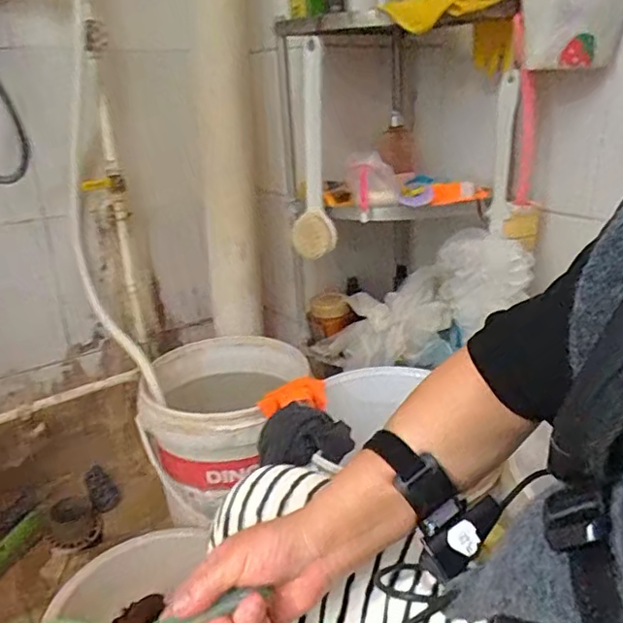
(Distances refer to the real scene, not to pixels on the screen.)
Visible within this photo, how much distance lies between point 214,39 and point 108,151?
32.4cm

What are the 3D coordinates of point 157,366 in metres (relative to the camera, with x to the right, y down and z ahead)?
(-0.292, 0.104, 1.088)

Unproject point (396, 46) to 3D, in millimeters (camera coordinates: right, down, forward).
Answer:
(164, -511, 1105)

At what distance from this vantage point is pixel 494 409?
44.0 centimetres

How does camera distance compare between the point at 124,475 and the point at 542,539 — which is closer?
the point at 542,539

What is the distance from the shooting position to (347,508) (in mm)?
418

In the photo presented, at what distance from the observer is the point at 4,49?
0.984 m

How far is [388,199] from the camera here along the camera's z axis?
996mm

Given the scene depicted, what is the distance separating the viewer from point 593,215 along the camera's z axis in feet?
3.445

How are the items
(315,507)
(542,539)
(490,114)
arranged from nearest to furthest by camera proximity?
(542,539), (315,507), (490,114)

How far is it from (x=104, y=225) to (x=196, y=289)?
291 millimetres

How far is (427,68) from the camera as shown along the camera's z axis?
1132 mm

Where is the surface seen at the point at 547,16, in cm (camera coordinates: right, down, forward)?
(33.5, -41.8, 81.4)

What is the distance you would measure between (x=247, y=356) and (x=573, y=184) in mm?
695

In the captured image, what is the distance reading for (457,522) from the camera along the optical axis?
42.7 centimetres

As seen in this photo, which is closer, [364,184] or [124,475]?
[364,184]

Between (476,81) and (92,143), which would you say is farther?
(476,81)

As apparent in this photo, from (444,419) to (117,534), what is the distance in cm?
95.3

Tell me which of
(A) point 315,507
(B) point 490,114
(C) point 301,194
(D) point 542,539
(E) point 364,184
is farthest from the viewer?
(B) point 490,114

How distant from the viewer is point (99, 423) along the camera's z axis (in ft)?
4.227

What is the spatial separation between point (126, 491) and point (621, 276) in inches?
46.55

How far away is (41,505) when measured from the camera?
1214 millimetres

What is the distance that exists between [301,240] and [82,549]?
28.88 inches
